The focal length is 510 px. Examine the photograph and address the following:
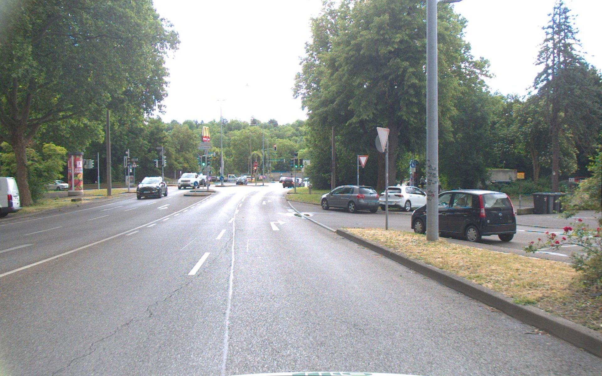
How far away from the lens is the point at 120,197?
42.8m

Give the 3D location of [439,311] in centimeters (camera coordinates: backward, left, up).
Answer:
(-666, -175, -159)

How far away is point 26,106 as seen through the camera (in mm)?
37766

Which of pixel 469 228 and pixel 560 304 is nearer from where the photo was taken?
pixel 560 304

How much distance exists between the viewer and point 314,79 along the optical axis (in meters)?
49.0

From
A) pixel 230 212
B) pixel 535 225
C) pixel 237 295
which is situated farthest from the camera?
pixel 230 212

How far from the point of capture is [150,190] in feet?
133

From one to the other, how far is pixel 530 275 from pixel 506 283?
0.73 meters

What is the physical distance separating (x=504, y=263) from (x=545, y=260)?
1.03 metres

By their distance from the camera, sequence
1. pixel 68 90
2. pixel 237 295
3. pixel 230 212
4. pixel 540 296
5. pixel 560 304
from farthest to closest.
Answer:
1. pixel 68 90
2. pixel 230 212
3. pixel 237 295
4. pixel 540 296
5. pixel 560 304

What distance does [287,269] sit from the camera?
31.9 feet

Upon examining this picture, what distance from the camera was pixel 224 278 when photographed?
872 centimetres

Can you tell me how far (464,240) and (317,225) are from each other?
7.00 meters

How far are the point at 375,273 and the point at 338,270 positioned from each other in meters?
0.73

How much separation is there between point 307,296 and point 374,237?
22.8 ft

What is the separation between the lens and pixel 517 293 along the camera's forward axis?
22.5ft

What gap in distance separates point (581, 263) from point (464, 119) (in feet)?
133

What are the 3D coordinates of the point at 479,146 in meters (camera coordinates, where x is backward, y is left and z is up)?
(-47.20, -16.21, 3.39)

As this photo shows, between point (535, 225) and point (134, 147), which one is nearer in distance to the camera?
point (535, 225)

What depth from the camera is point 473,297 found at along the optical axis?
733 cm

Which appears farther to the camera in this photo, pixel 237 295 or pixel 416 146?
pixel 416 146

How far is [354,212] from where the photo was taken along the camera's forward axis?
92.8 feet

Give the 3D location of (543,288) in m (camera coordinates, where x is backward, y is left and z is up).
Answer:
(-7.02, -3.30, -1.37)
